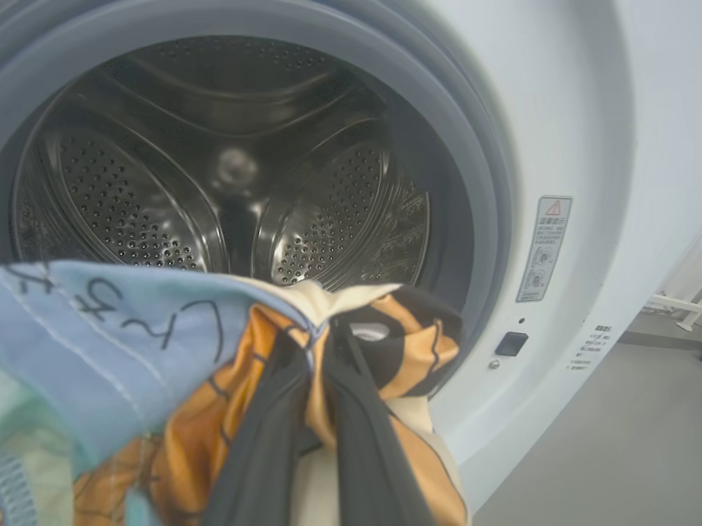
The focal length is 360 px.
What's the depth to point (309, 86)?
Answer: The camera is 427 mm from point (309, 86).
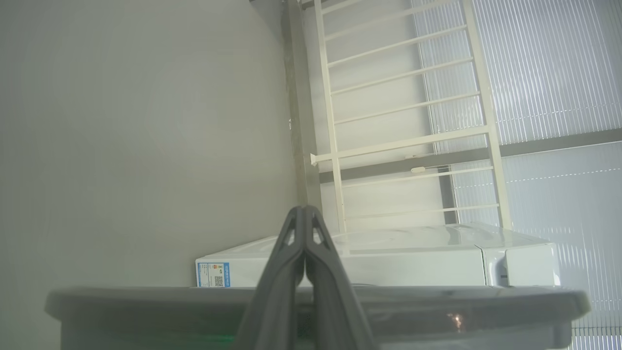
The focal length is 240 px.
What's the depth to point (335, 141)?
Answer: The camera is 1229 mm from point (335, 141).
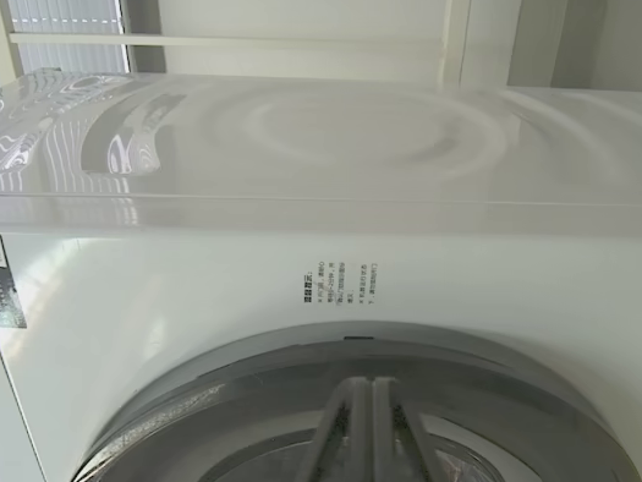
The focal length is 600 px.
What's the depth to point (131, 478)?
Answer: The camera is 388 mm from point (131, 478).
